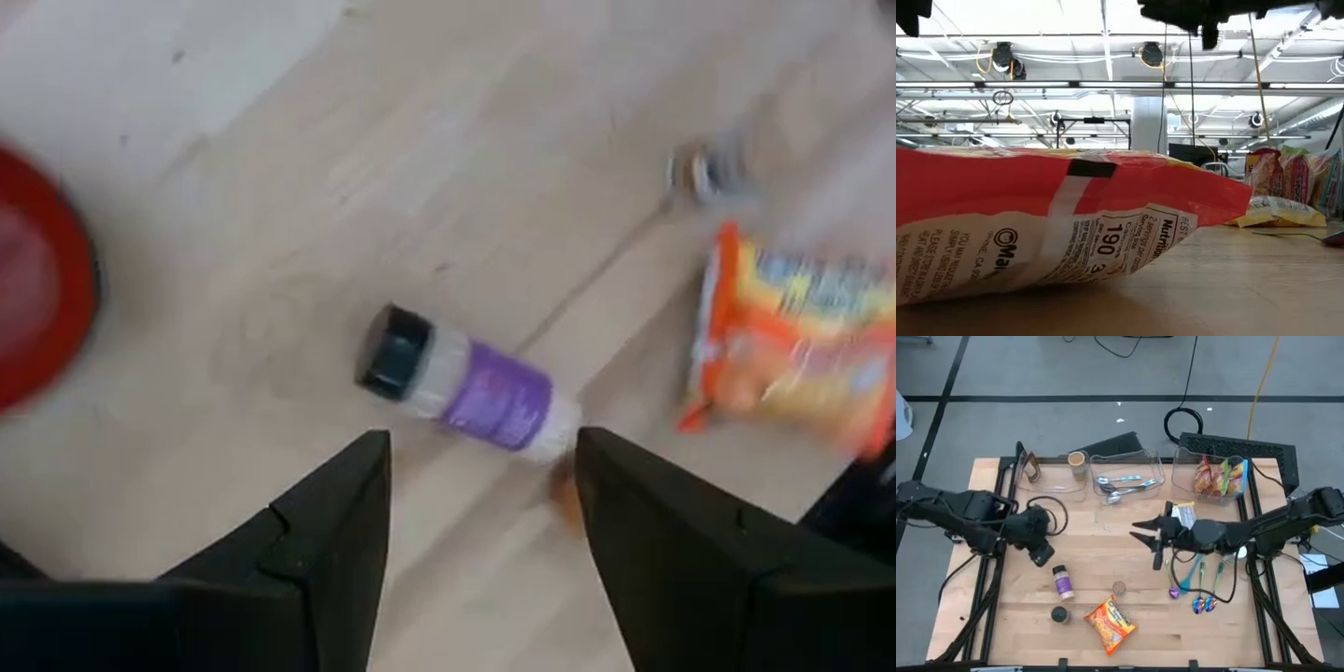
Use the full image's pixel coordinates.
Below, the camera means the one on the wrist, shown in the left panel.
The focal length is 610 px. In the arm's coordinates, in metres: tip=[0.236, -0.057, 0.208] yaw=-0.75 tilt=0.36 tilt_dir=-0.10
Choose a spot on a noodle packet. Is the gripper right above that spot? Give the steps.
Noodle packet: at (798, 349)
Spot straight below the gripper: (325, 326)
Offset right in the image ≈ 0.241 m
Offset up in the image ≈ -0.014 m
Image right, in the arm's axes = (cos(yaw), sin(yaw)) = (cos(-0.75), sin(-0.75)) = (0.732, -0.682)
Image up, in the arm's axes = (-sin(yaw), cos(yaw)) = (0.682, 0.732)
Move = offset right × image right + offset up × image up = 0.241 × (0.732, -0.682) + (-0.014) × (0.682, 0.732) = (0.167, -0.175) m
Goal = tip + move = (0.236, -0.057) + (0.167, -0.175) = (0.403, -0.232) m
Distance to move = √(0.167² + (-0.175)²) = 0.242 m
Lined up (within 0.02 m)? 0.242 ≥ 0.02, so no
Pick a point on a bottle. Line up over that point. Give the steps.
Bottle: at (463, 381)
Spot straight below the gripper: (325, 326)
Offset right in the image ≈ 0.058 m
Offset up in the image ≈ -0.023 m
Image right, in the arm's axes = (cos(yaw), sin(yaw)) = (cos(-0.75), sin(-0.75)) = (0.732, -0.682)
Image up, in the arm's axes = (-sin(yaw), cos(yaw)) = (0.682, 0.732)
Move = offset right × image right + offset up × image up = 0.058 × (0.732, -0.682) + (-0.023) × (0.682, 0.732) = (0.027, -0.056) m
Goal = tip + move = (0.236, -0.057) + (0.027, -0.056) = (0.263, -0.113) m
Distance to move = √(0.027² + (-0.056)²) = 0.062 m
Lined up already (within 0.02 m)? 0.062 ≥ 0.02, so no
